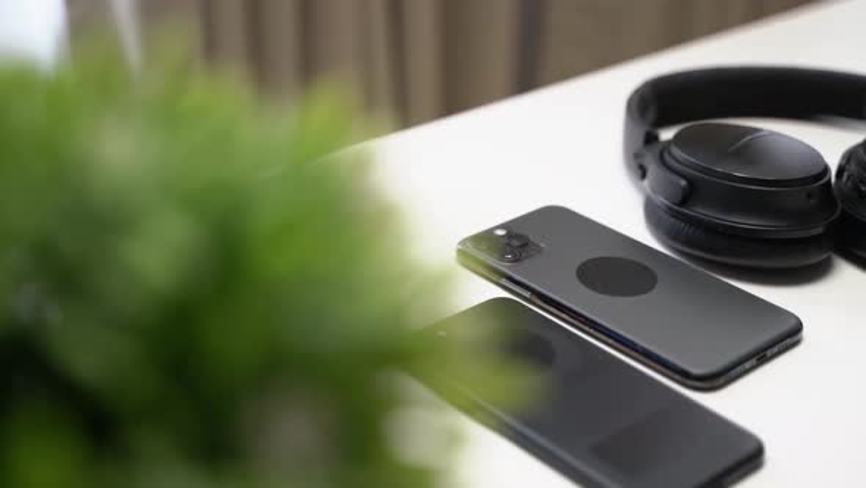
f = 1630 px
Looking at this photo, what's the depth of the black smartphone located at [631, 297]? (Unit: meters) 0.678 m or so.
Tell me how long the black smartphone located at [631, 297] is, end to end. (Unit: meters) About 0.136 m.
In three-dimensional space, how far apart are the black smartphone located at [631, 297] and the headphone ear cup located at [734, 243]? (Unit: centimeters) About 5.2 cm, straight-line.
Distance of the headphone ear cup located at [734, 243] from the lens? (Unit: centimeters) Around 69.2 cm.
